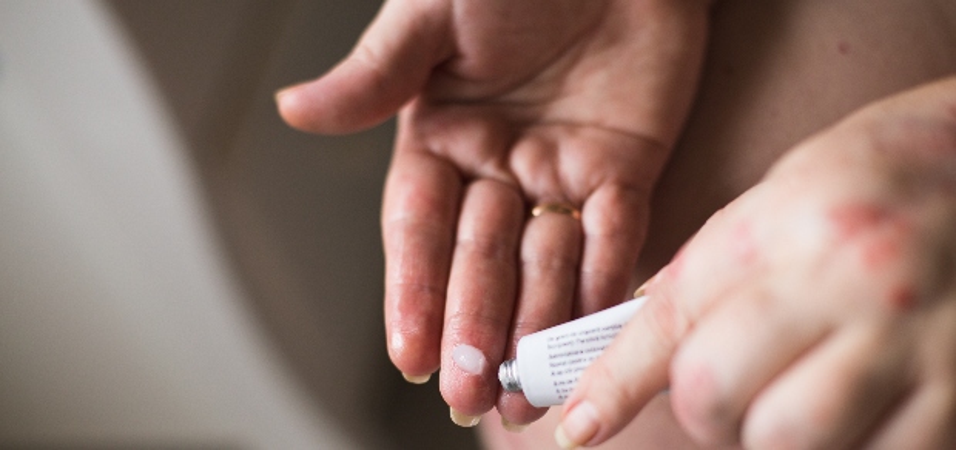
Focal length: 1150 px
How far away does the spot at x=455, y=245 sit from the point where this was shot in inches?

13.9

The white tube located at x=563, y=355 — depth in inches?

11.3

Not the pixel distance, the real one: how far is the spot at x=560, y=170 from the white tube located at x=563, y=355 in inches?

4.0

